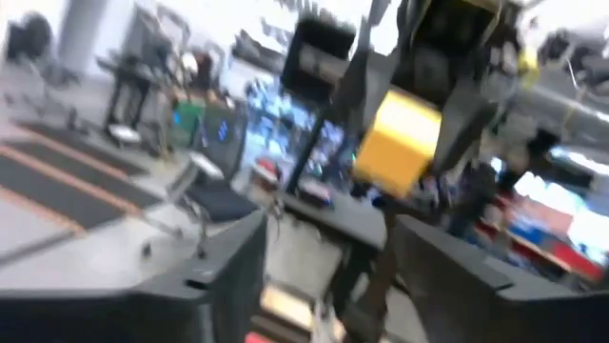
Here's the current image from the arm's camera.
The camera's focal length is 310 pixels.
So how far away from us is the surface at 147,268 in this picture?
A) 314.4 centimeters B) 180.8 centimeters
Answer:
B
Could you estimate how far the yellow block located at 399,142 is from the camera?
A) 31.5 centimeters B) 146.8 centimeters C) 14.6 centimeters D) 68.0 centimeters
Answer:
C
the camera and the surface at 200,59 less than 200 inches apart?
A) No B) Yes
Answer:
B
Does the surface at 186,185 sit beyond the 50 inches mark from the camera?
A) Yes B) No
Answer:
A
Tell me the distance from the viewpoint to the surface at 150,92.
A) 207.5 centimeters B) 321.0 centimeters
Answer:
B
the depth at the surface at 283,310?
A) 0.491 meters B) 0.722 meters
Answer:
B
